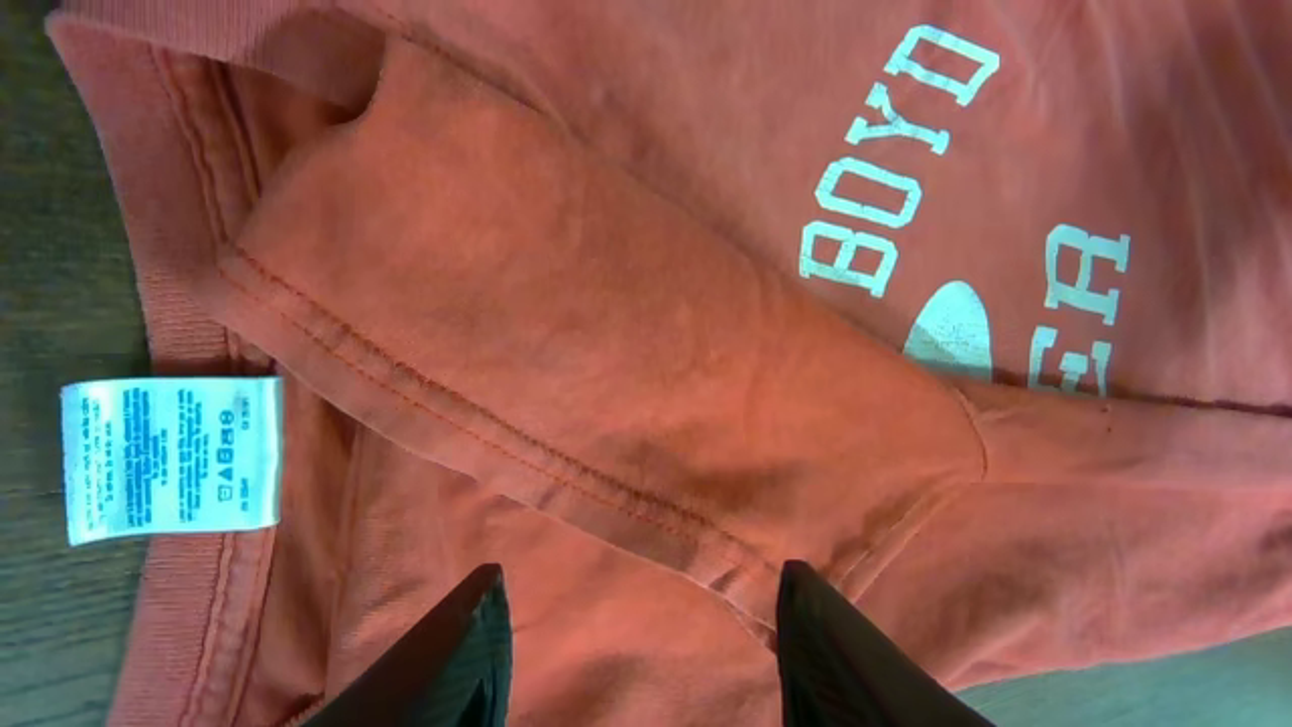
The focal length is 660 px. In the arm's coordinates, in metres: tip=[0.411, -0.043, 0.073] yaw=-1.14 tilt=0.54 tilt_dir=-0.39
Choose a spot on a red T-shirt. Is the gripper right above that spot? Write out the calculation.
Red T-shirt: at (604, 263)
Where the gripper would land: (526, 471)
Gap right in the picture ≈ 0.020 m
Gap up in the picture ≈ 0.051 m
Picture right, in the arm's axes = (cos(yaw), sin(yaw)) = (cos(-1.14), sin(-1.14)) = (0.418, -0.909)
Picture up, in the arm's axes = (-sin(yaw), cos(yaw)) = (0.909, 0.418)
Move = gap right × picture right + gap up × picture up = 0.020 × (0.418, -0.909) + 0.051 × (0.909, 0.418) = (0.055, 0.003) m
New position = tip + move = (0.411, -0.043) + (0.055, 0.003) = (0.466, -0.040) m
Length of the move = √(0.055² + 0.003²) = 0.055 m
Lined up (within 0.02 m)? 0.055 ≥ 0.02, so no
